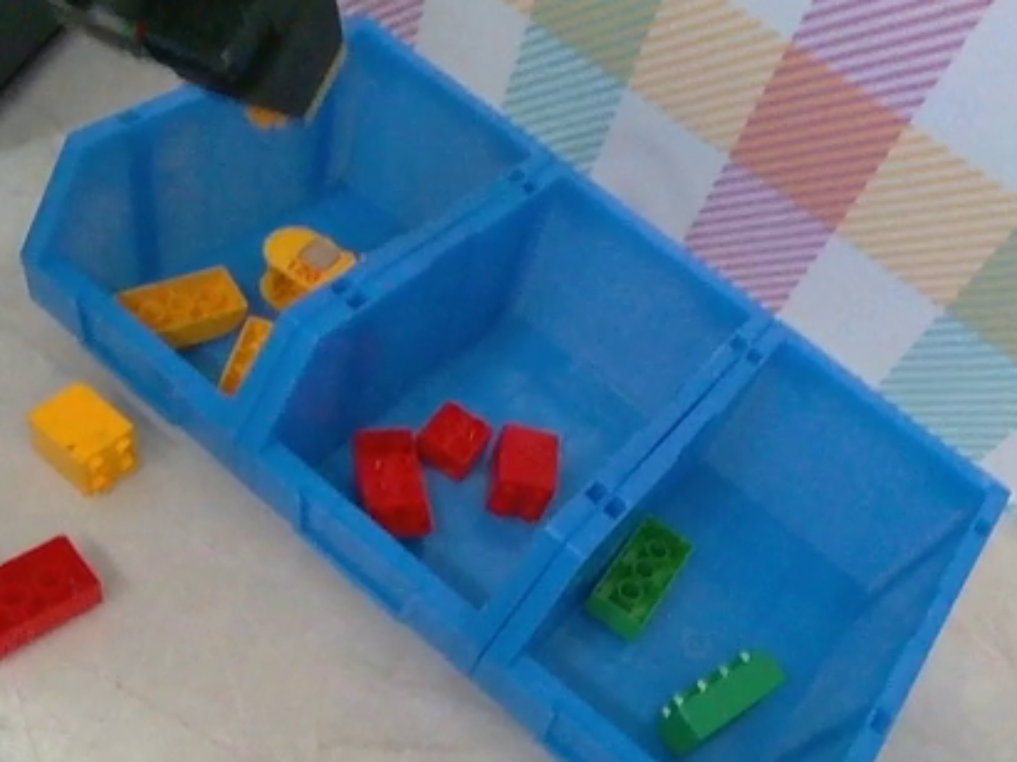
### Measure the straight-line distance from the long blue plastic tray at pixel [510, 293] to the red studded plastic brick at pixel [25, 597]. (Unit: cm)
31.9 centimetres

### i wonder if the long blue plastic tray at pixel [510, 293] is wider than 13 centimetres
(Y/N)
Y

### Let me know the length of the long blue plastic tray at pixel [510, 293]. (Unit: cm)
45.8 centimetres

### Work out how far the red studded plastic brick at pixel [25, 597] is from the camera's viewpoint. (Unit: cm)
42.3 centimetres

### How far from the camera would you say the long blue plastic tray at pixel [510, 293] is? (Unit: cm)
60.0 centimetres

